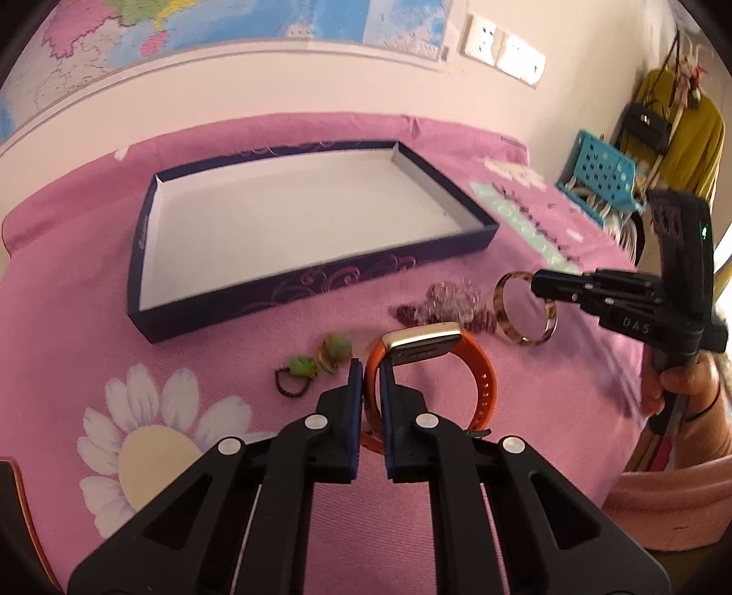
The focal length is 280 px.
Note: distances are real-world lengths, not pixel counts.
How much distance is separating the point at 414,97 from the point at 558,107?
471 millimetres

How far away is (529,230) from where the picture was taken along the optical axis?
1.008 ft

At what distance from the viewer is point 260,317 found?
0.168 meters

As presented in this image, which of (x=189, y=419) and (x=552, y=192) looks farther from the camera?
(x=552, y=192)

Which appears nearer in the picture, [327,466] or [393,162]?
[327,466]

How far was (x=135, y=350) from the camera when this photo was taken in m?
0.131

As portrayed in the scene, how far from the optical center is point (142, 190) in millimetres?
238

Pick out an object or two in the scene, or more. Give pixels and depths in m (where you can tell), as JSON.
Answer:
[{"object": "printed daisy", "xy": [151, 439], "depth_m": 0.103}, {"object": "pink sleeve", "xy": [676, 499]}, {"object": "blue basket", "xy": [600, 171]}, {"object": "orange watch", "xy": [476, 366], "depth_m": 0.134}, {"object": "box", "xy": [228, 301], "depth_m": 0.148}, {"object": "yellow garment", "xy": [686, 137]}]

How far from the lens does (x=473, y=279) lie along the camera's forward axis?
227mm

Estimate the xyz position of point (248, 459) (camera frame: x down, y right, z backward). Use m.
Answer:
(0.044, -0.032, -0.061)

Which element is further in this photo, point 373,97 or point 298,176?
point 373,97

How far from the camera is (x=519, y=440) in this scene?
2.46 inches

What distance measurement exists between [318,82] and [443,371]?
0.381m

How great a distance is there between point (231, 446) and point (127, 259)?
0.693 ft

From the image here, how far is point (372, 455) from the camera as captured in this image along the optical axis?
5.03 inches

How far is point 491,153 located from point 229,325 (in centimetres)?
58.6

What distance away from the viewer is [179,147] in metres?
0.258

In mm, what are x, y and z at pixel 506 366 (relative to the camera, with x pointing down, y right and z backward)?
(50, 97, -177)
